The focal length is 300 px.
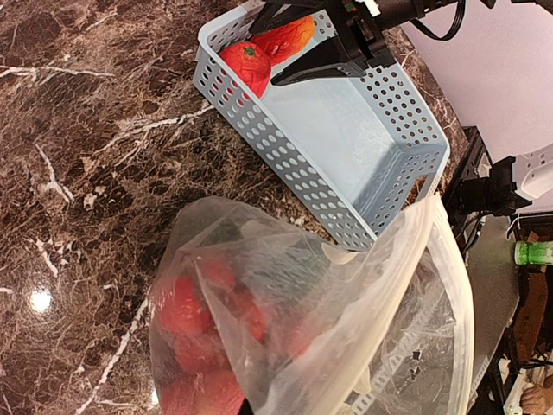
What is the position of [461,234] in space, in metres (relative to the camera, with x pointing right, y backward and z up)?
(0.366, -0.480, -0.049)

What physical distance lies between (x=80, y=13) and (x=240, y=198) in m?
0.293

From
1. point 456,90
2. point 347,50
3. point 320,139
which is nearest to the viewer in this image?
point 347,50

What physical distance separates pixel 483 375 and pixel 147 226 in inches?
32.70

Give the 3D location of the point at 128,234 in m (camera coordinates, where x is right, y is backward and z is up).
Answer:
(-0.133, -0.260, -0.025)

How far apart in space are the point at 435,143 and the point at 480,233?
0.311m

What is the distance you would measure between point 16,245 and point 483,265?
78.3 centimetres

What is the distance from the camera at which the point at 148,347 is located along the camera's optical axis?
25.6 cm

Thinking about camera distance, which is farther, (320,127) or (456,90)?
(456,90)

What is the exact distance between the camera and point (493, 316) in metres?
0.552

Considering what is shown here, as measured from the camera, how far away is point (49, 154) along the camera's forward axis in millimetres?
229

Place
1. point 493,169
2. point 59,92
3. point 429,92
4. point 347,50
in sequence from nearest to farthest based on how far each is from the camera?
point 347,50, point 59,92, point 493,169, point 429,92

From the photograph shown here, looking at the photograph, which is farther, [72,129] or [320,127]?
[320,127]

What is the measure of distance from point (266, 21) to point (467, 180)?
1.510 ft

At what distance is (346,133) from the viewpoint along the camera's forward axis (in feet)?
1.238

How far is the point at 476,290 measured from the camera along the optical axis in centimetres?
50.8

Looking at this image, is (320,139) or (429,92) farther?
(429,92)

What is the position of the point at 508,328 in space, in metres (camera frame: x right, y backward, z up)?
(0.670, -0.592, -0.333)

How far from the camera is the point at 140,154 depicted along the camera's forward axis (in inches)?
10.62

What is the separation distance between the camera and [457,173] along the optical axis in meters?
0.501

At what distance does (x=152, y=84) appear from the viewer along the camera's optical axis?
27.8 centimetres

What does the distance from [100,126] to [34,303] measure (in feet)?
0.611

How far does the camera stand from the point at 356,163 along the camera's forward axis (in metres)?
0.380
